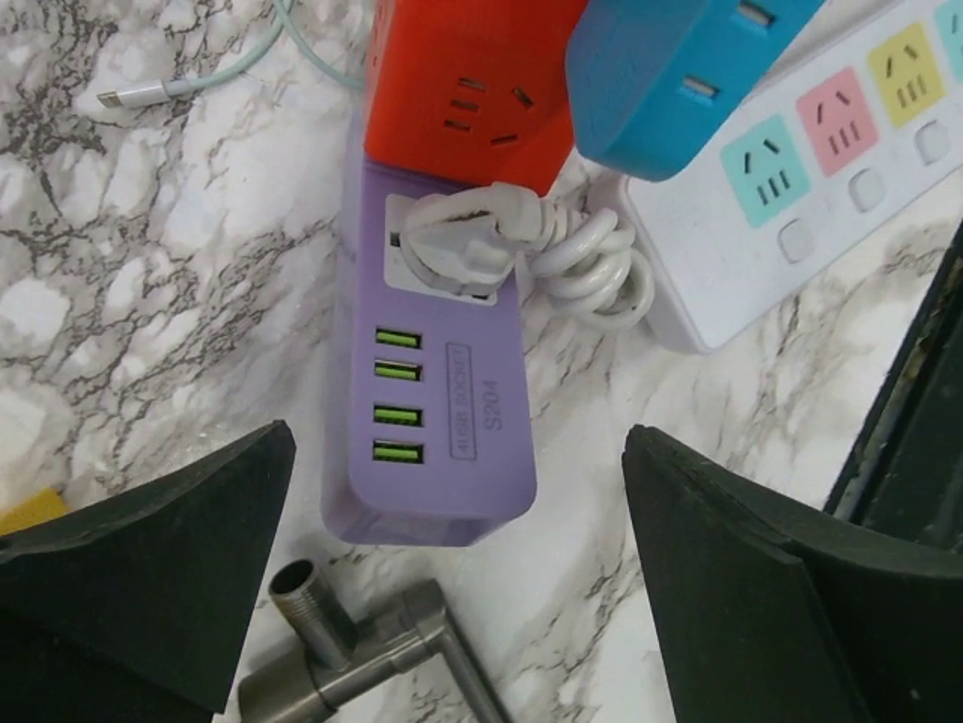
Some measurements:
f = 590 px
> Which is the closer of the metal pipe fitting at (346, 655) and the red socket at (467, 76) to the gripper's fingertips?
red socket
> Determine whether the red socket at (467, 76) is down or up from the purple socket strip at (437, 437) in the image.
up
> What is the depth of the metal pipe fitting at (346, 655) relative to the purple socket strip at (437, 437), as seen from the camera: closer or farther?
farther
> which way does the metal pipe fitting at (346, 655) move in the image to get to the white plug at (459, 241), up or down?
up
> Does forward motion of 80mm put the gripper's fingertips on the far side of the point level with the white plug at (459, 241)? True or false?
true
